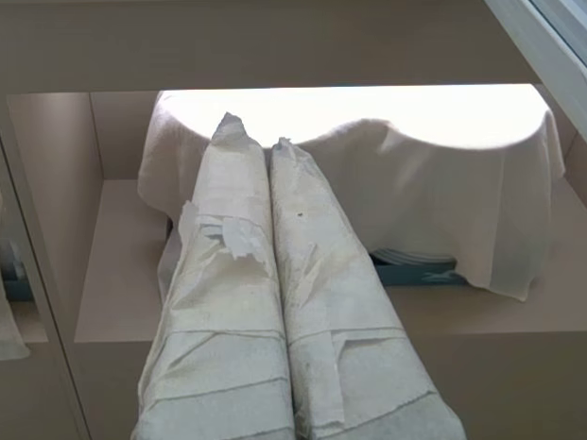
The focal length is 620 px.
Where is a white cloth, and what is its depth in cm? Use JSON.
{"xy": [439, 156], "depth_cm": 74.0}
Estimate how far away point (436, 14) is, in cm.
51.8
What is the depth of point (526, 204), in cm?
79.0
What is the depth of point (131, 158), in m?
1.072
